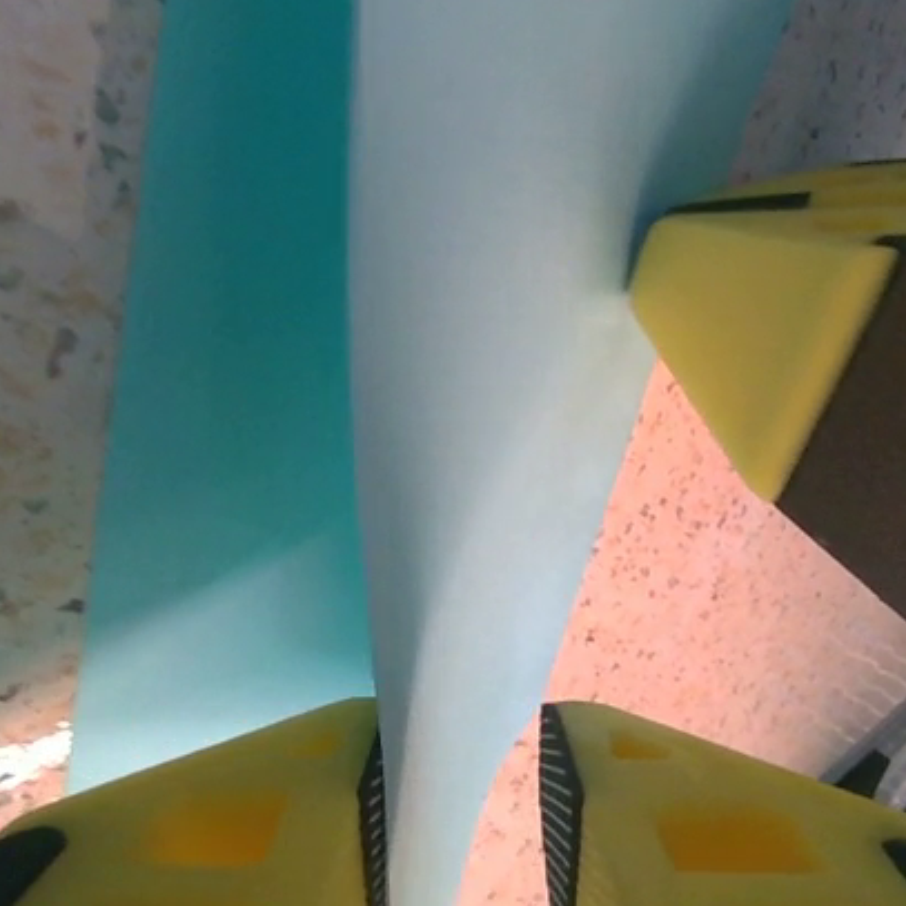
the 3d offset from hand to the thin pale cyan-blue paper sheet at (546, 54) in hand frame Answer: 0.3 inches right / 2.5 inches up / 1.8 inches forward
